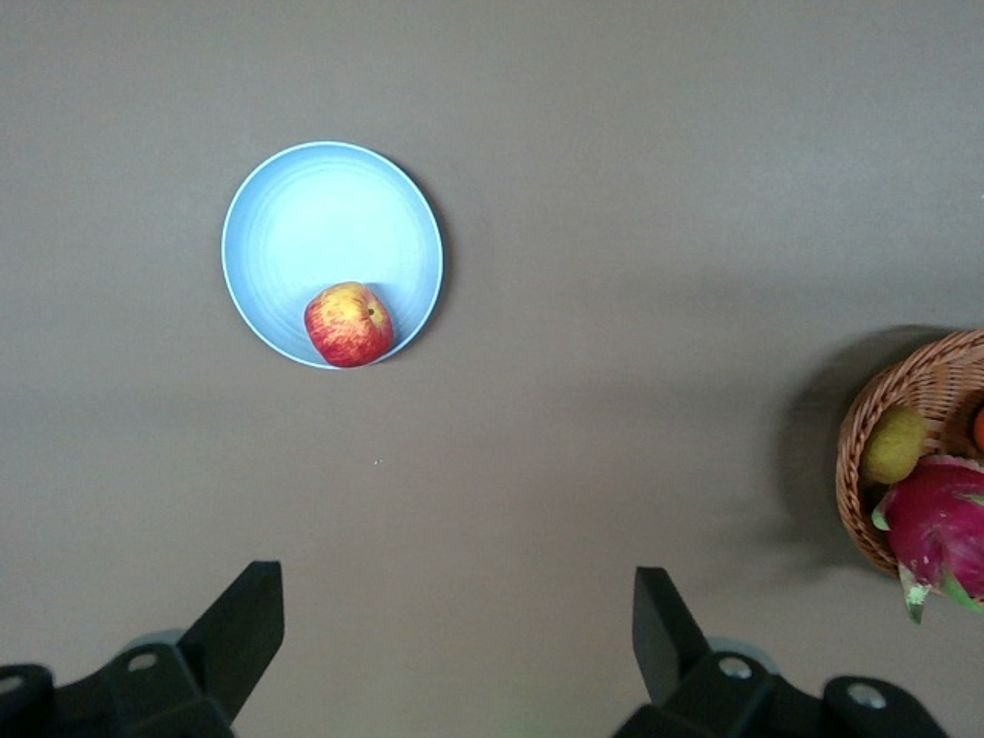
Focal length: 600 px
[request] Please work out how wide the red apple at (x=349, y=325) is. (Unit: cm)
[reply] 6.9
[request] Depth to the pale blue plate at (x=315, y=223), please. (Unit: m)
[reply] 0.541
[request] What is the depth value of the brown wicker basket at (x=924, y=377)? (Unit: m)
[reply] 0.539
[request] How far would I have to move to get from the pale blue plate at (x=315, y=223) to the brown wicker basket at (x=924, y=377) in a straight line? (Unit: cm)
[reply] 57.2
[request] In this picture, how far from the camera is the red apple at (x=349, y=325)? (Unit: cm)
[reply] 49.3
